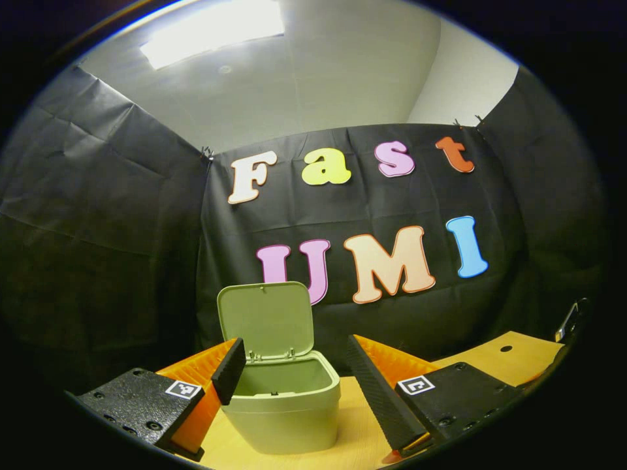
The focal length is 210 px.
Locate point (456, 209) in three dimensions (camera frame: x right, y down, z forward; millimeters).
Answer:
(614, -125, 723)

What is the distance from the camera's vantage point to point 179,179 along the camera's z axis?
79.5cm

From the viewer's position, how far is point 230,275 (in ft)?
2.665

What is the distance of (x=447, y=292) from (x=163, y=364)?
113.8cm

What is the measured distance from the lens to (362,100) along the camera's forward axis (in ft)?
5.624

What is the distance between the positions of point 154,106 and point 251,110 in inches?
48.07

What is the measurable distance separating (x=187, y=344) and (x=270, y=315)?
2.096ft

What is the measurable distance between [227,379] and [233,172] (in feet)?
3.604

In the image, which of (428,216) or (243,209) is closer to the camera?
(428,216)

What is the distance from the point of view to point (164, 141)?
70.2 centimetres

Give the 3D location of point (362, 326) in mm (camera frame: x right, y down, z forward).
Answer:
(187, 381, 679)

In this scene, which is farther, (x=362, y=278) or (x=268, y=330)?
(x=362, y=278)

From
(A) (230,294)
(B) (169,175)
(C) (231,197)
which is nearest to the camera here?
(A) (230,294)

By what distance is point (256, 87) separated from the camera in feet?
4.851

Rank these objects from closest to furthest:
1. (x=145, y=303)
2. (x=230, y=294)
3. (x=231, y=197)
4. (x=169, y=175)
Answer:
(x=230, y=294)
(x=145, y=303)
(x=169, y=175)
(x=231, y=197)

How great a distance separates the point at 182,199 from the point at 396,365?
1001mm

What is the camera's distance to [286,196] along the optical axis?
0.888m

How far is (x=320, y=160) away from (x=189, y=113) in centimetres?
194.8

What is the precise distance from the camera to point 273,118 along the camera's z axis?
76.00 inches

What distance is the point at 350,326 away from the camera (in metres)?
0.687

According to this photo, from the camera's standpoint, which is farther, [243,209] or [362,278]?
[243,209]

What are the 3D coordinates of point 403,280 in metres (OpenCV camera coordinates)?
(0.339, 0.188, 0.698)

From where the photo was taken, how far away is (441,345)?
597mm
